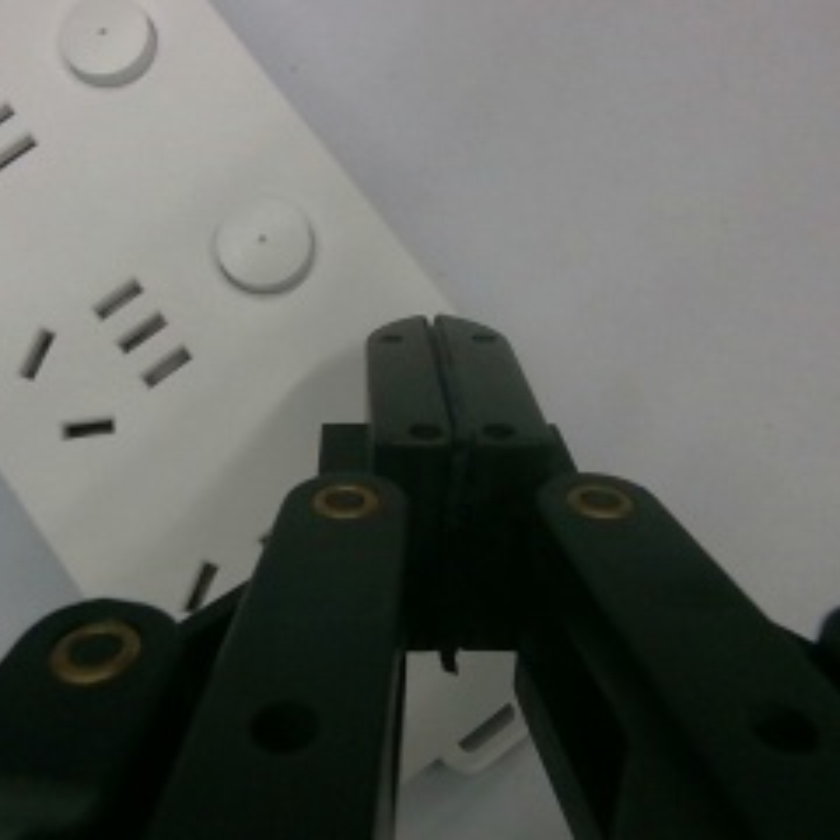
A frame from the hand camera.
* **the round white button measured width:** 15mm.
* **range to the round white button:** 115mm.
